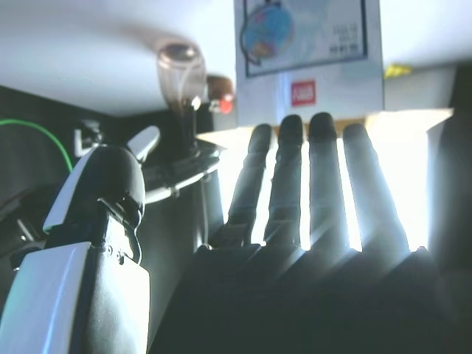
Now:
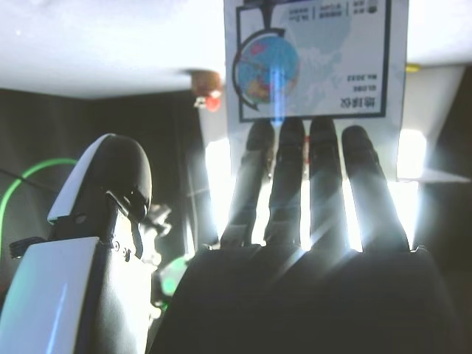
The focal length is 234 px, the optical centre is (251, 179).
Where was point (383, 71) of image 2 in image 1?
[362, 21]
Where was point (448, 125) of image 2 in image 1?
[448, 122]
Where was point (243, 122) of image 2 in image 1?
[249, 77]
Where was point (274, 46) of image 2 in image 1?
[273, 16]
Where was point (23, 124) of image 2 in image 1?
[57, 132]
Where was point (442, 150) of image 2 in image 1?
[445, 149]
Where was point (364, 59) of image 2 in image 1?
[346, 16]
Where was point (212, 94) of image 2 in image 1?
[225, 97]
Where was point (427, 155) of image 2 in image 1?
[432, 153]
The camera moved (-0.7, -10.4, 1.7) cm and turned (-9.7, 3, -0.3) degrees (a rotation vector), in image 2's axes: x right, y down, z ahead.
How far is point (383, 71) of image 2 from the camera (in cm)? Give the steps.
In image 1: (362, 21)
Lens distortion: too large to triangulate
Depth by eye: about 18.5 cm
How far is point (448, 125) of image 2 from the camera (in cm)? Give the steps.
In image 1: (448, 122)
Lens distortion: too large to triangulate
Depth by eye: about 53.5 cm
